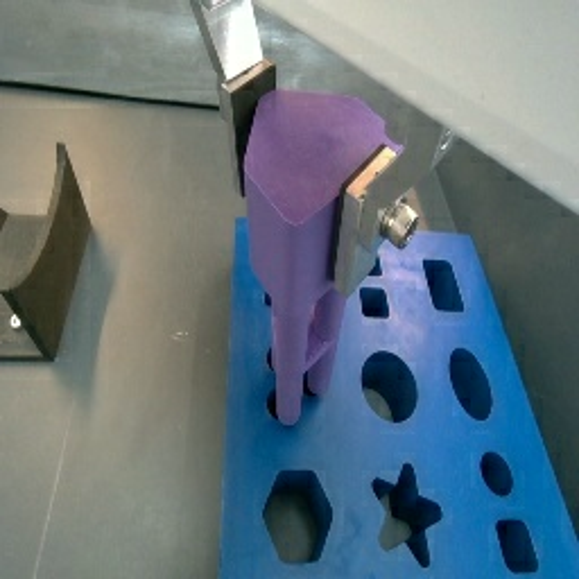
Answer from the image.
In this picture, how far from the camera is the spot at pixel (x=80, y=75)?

0.449 m

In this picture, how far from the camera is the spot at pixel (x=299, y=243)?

0.123 m

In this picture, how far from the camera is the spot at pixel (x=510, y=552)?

0.239 m

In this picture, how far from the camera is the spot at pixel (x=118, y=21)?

0.446 m

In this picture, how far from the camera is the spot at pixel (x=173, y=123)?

0.449 m

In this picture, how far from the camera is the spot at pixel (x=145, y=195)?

0.388 m

